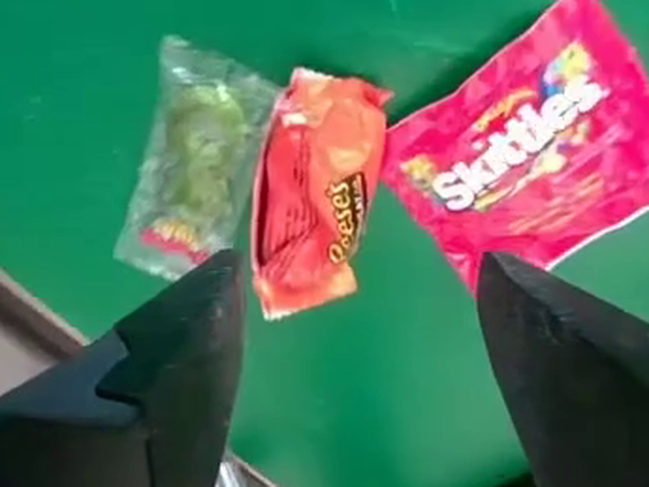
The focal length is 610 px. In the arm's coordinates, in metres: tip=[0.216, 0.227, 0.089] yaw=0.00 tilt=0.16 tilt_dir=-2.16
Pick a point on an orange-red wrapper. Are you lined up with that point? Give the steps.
Orange-red wrapper: at (320, 157)
Going straight down, the gripper lands at: (382, 107)
Error right in the picture ~ -0.018 m
Error up in the picture ~ -0.013 m
Picture right, in the arm's axes = (cos(yaw), sin(yaw)) = (cos(0.00), sin(0.00)) = (1.000, 0.000)
Picture up, in the arm's axes = (-sin(yaw), cos(yaw)) = (0.000, 1.000)
Move = error right * picture right + error up * picture up = -0.018 * (1.000, 0.000) + (-0.013) * (0.000, 1.000) = (-0.018, -0.013) m
New position = tip + move = (0.216, 0.227) + (-0.018, -0.013) = (0.198, 0.214) m
Length of the move = sqrt((-0.018)**2 + (-0.013)**2) = 0.022 m
Lined up (within 0.02 m)? 0.022 >= 0.02, so no
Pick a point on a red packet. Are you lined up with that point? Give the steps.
Red packet: at (531, 162)
Going straight down, the gripper lands at: (382, 107)
Error right in the picture ~ 0.047 m
Error up in the picture ~ -0.017 m
Picture right, in the arm's axes = (cos(yaw), sin(yaw)) = (cos(0.00), sin(0.00)) = (1.000, 0.000)
Picture up, in the arm's axes = (-sin(yaw), cos(yaw)) = (0.000, 1.000)
Move = error right * picture right + error up * picture up = 0.047 * (1.000, 0.000) + (-0.017) * (0.000, 1.000) = (0.047, -0.017) m
New position = tip + move = (0.216, 0.227) + (0.047, -0.017) = (0.263, 0.210) m
Length of the move = sqrt(0.047**2 + (-0.017)**2) = 0.050 m
Lined up (within 0.02 m)? 0.050 >= 0.02, so no
